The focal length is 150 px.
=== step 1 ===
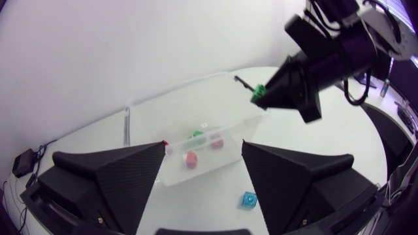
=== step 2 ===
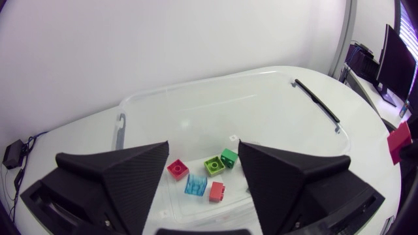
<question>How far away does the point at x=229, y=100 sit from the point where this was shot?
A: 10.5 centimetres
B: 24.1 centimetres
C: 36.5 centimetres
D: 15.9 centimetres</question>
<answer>B: 24.1 centimetres</answer>
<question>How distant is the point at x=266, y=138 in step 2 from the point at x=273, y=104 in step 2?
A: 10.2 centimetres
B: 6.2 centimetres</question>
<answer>A: 10.2 centimetres</answer>
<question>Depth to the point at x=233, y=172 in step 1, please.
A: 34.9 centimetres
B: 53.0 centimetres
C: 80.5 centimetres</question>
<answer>A: 34.9 centimetres</answer>
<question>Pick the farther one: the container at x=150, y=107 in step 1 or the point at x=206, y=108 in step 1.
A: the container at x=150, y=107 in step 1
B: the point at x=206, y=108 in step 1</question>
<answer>B: the point at x=206, y=108 in step 1</answer>
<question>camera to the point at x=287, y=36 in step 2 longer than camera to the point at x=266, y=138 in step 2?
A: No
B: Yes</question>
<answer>B: Yes</answer>
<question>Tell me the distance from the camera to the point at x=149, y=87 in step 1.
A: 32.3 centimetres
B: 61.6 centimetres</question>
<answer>B: 61.6 centimetres</answer>
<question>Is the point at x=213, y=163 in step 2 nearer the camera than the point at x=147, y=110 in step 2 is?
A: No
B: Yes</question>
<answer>A: No</answer>
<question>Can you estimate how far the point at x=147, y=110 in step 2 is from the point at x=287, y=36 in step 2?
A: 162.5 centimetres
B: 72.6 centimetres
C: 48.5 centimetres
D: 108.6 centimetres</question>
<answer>B: 72.6 centimetres</answer>
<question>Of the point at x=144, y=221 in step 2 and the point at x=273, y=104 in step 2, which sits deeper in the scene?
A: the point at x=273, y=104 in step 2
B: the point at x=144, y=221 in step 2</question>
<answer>A: the point at x=273, y=104 in step 2</answer>
